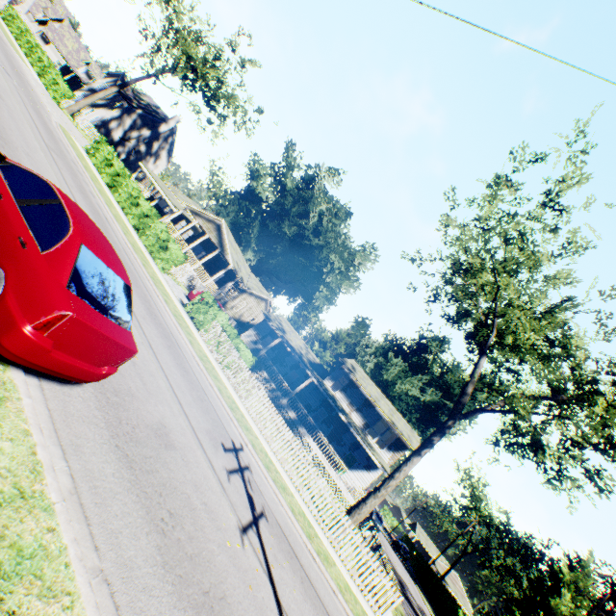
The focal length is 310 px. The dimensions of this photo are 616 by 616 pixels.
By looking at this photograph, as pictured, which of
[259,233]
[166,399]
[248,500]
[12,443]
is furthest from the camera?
[259,233]

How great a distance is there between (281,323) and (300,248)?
3383cm

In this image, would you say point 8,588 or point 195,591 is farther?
point 195,591

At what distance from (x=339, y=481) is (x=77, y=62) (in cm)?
8219

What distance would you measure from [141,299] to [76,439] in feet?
27.4

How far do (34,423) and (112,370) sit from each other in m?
1.24

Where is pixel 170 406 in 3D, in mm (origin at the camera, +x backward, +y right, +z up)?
(-7703, -3430, -2467)

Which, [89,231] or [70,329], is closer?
[70,329]

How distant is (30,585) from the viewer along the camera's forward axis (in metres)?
2.57

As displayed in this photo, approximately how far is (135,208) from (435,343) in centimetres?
4574

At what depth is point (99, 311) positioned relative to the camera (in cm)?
431

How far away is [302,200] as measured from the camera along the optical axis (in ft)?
213

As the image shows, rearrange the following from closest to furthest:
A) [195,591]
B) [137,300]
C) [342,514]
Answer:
[195,591] → [137,300] → [342,514]

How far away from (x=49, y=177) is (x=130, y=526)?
12.6 m

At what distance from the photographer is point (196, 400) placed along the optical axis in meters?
9.77

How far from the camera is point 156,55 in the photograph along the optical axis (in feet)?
112

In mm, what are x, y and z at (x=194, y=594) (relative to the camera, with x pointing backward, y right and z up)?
(-4324, -1588, -4020)

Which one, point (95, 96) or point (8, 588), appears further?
point (95, 96)

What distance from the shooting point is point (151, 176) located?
37406 millimetres

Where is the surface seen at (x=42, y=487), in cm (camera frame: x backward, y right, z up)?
(-322, -278, -188)

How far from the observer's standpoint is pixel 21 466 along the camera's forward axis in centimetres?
317

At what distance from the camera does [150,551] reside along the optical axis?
162 inches

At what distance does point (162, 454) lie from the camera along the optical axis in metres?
5.91
